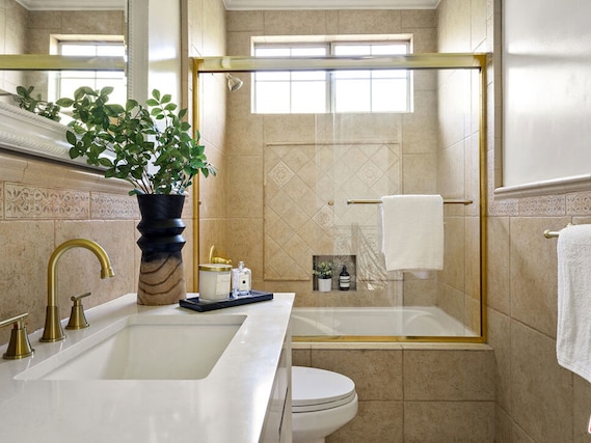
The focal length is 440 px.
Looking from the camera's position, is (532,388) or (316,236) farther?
(316,236)

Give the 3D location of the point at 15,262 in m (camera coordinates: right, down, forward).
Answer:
(-0.54, 0.08, 0.86)

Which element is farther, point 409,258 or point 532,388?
point 409,258

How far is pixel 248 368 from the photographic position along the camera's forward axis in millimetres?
652

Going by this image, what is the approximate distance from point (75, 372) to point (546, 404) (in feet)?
5.11

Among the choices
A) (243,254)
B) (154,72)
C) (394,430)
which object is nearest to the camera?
(154,72)

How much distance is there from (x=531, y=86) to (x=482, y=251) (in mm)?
794

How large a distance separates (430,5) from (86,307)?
3014mm

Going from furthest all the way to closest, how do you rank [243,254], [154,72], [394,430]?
[243,254], [394,430], [154,72]

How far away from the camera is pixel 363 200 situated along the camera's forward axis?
228 centimetres

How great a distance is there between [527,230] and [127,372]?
148 centimetres

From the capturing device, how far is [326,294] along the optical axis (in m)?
2.38

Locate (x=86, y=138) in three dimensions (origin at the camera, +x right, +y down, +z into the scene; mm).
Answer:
(-453, -181, 974)

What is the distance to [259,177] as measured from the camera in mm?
3023

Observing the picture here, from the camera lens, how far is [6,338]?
32.5 inches

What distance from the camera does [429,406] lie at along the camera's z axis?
205 centimetres

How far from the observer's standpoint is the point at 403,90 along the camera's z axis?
2241 mm

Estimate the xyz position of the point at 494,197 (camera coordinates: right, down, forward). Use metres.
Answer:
(0.91, -0.11, 1.99)

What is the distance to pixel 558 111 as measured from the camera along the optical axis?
4.86 ft

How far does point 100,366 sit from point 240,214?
86.3 inches

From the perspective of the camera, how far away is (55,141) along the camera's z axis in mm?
952

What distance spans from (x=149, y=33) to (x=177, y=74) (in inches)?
19.2

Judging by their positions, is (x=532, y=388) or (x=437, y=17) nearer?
(x=532, y=388)
